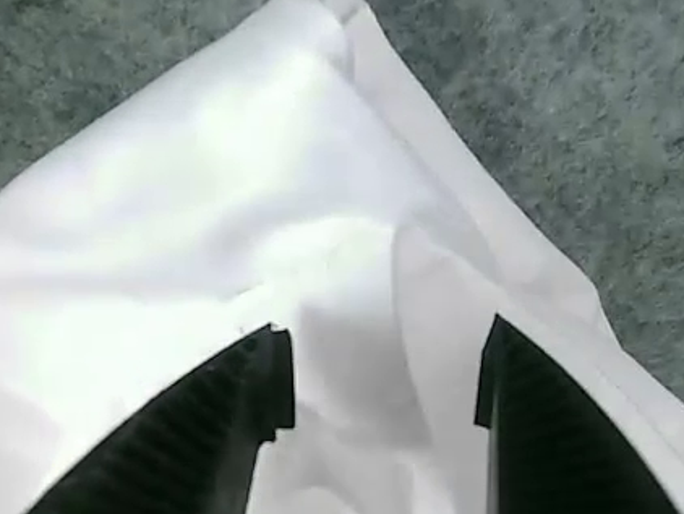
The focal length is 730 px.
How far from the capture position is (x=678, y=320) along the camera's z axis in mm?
191

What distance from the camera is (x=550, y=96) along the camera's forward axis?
0.17 metres

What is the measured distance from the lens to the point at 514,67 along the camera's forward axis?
16.5cm

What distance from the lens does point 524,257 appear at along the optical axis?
0.569 feet

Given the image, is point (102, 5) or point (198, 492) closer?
point (198, 492)

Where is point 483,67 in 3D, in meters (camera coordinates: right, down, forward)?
(0.032, -0.042, 0.164)

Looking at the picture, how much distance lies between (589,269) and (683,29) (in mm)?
59

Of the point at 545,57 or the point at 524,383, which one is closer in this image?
the point at 524,383

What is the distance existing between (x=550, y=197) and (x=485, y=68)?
3.5cm

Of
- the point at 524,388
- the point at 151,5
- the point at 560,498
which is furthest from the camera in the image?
the point at 151,5

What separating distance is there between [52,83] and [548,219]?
12.0 centimetres

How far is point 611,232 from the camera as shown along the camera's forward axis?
0.18 metres

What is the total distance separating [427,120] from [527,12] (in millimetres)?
31

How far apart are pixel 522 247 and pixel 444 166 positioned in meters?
0.03

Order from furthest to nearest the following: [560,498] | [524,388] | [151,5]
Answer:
[151,5]
[524,388]
[560,498]

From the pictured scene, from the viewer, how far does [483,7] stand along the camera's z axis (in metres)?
0.16

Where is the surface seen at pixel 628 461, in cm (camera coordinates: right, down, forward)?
(3.7, 2.6, 9.6)

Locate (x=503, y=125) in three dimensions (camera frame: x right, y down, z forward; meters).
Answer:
(0.037, -0.030, 0.170)

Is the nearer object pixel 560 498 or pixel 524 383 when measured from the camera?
pixel 560 498

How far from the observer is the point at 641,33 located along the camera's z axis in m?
0.16

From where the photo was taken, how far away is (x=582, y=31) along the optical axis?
0.16m

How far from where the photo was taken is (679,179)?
0.575 ft

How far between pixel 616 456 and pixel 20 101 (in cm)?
14.4
